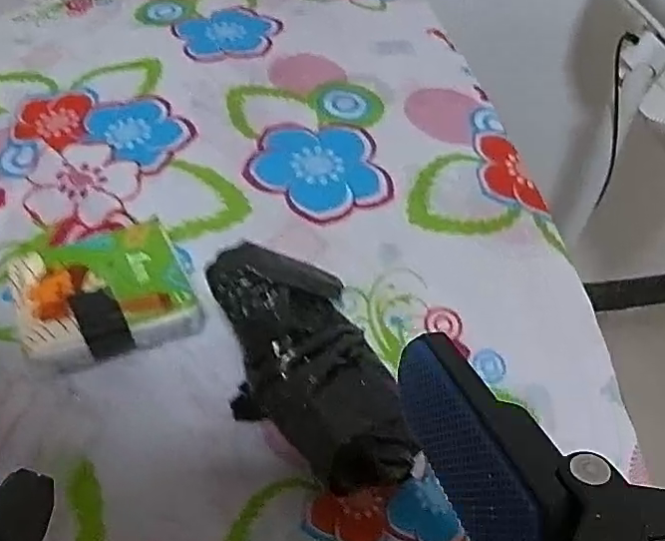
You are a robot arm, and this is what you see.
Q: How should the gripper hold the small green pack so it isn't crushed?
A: Grip its sides gently
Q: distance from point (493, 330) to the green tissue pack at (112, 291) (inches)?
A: About 6.4 inches.
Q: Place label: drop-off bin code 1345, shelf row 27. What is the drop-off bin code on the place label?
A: The drop-off bin code is 1345.
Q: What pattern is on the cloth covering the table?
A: Colourful flowers and leaves
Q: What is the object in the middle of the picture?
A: A black, tape-wrapped bundle
